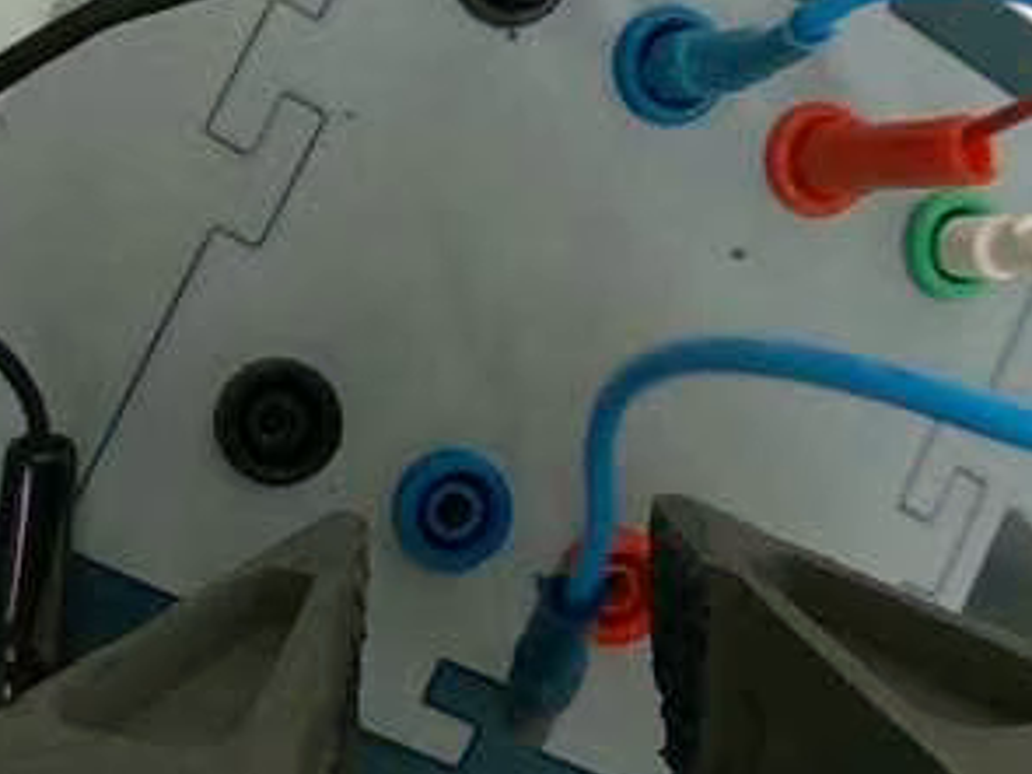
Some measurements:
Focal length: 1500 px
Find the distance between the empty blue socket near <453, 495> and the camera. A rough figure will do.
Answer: Close to 17 cm.
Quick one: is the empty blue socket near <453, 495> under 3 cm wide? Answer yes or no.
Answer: Yes.
